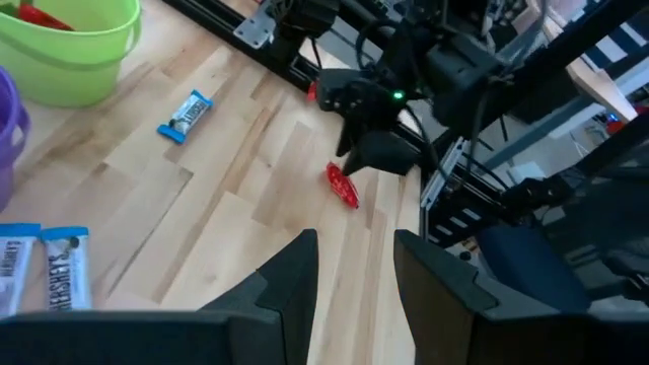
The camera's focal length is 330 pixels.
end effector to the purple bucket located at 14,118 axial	14 cm.
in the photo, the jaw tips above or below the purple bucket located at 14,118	Below.
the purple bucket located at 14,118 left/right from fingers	Left: 23 cm.
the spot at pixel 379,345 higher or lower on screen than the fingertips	Lower.
